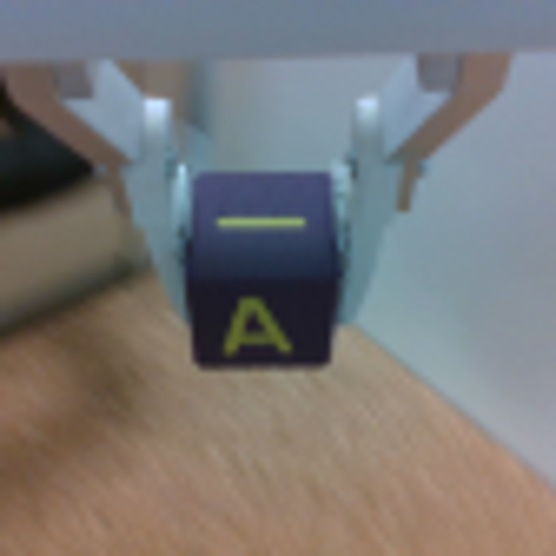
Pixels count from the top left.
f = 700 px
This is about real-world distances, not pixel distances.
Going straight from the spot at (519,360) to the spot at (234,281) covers 26 cm.
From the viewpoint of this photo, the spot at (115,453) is 37 cm away.
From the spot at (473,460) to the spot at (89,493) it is 21 cm.
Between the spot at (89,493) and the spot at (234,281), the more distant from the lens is the spot at (89,493).
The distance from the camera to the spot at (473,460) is 41 cm.
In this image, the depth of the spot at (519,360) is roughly 39 cm.
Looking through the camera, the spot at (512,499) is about 39 cm away.
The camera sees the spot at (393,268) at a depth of 43 cm.
